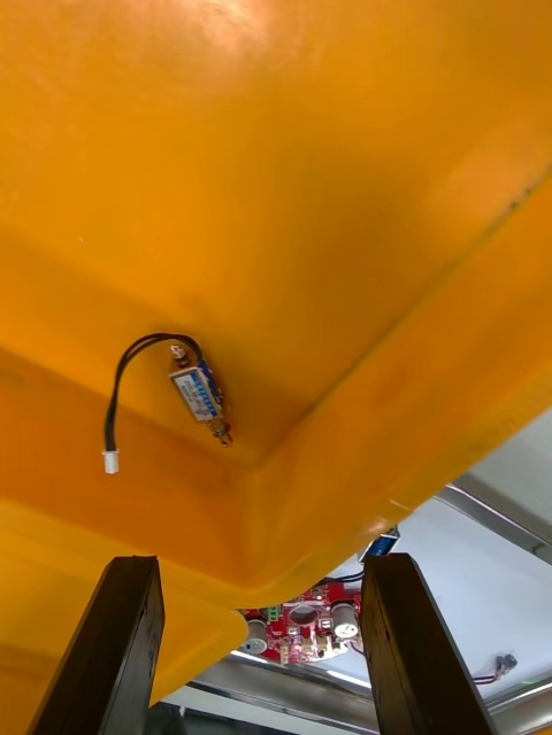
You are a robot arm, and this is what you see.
**Question:** What depth does the camera see the spot at pixel 331,60 at? Measure in centimetres. Reply in plain English.
**Answer:** The spot at pixel 331,60 appears at a camera distance of 14.3 cm.

**Question:** Work out how far the spot at pixel 129,438 is from the camera's viewpoint. Measure in centimetres. Reply in plain English.
**Answer:** As far as I can tell, the spot at pixel 129,438 is 21.0 cm from the camera.

**Question:** Need to know the nearer one: the spot at pixel 198,473 or the spot at pixel 422,262. Reply in plain English.
**Answer:** Of the spot at pixel 198,473 and the spot at pixel 422,262, the camera is closer to the spot at pixel 422,262.

**Question:** Estimate how far from the lens the spot at pixel 50,241 is. Measure in centimetres. Reply in plain English.
**Answer:** The range from the camera to the spot at pixel 50,241 is 17.2 cm.

**Question:** Find the distance between the spot at pixel 212,340 and the camera. Measure in centimetres. Reply in plain English.
**Answer:** The distance between the lens and the spot at pixel 212,340 is 19.8 cm.

